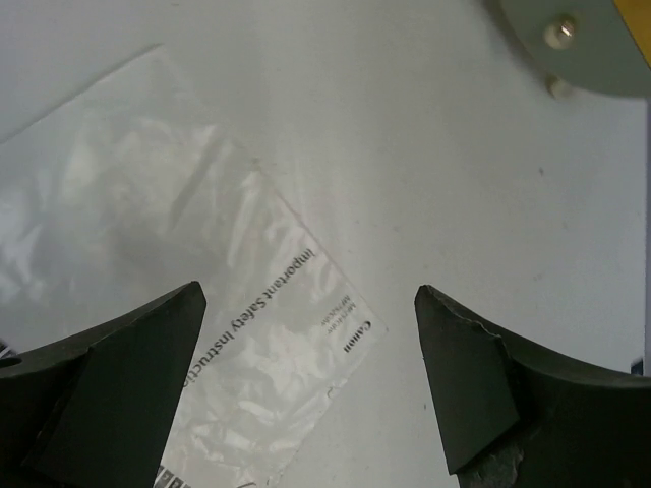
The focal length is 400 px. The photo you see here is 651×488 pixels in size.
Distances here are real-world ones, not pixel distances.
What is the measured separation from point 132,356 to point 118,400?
0.41 inches

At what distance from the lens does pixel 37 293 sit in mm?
207

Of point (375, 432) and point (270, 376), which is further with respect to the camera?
point (375, 432)

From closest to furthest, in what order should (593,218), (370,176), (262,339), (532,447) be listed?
(532,447) → (262,339) → (370,176) → (593,218)

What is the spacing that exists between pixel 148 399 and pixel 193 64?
21.1 centimetres

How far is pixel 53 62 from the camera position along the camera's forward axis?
0.211m

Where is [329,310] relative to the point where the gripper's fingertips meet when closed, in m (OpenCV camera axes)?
(0.009, 0.029, 0.150)

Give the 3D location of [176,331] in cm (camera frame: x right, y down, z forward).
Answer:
(-4.7, 2.6, 12.5)

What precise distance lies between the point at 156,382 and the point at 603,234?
0.536 m

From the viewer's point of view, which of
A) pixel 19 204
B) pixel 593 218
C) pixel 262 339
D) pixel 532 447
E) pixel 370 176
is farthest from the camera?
pixel 593 218

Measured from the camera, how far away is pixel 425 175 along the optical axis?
1.113 feet

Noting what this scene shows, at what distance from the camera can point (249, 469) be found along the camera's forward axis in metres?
0.277

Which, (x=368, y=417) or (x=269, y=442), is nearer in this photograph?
(x=269, y=442)

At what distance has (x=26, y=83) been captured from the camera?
0.676 ft

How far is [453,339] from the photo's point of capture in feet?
0.359

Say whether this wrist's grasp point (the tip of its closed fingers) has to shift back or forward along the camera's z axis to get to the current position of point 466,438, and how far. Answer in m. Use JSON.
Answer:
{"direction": "back", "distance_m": 0.050}

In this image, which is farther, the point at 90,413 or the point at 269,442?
the point at 269,442

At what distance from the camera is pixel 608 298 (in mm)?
496

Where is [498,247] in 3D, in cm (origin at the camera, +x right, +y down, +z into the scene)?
(17.0, -0.2, 39.0)

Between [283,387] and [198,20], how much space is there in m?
0.250

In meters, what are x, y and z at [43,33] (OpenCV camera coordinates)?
(-0.149, -0.115, 0.208)

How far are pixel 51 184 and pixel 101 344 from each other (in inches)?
6.46

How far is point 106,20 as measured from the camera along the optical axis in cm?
22.1

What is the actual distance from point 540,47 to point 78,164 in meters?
0.377

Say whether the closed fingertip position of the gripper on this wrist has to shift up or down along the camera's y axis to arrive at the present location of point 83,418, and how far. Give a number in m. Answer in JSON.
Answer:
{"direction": "down", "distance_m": 0.017}

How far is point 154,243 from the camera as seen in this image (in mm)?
236

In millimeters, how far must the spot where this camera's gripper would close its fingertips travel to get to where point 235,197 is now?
133
